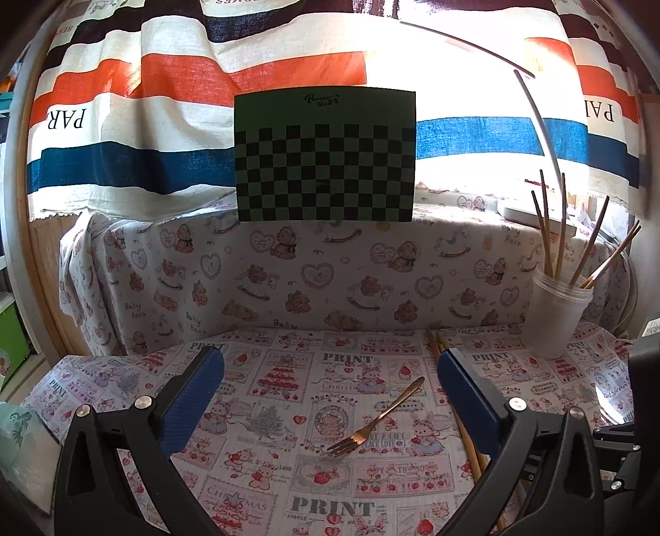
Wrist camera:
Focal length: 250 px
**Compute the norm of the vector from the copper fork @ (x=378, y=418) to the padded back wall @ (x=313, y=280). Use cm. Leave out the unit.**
16.3

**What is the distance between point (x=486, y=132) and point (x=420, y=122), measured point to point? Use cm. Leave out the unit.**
11.5

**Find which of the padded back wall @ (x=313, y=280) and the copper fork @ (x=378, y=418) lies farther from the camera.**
padded back wall

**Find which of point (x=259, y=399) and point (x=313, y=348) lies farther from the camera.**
point (x=313, y=348)

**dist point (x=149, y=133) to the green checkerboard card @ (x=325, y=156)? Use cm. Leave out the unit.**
24.8

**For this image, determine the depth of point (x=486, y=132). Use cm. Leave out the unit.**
30.5

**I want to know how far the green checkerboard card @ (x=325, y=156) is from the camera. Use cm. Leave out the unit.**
21.3

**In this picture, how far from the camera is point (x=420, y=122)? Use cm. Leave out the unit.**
32.2

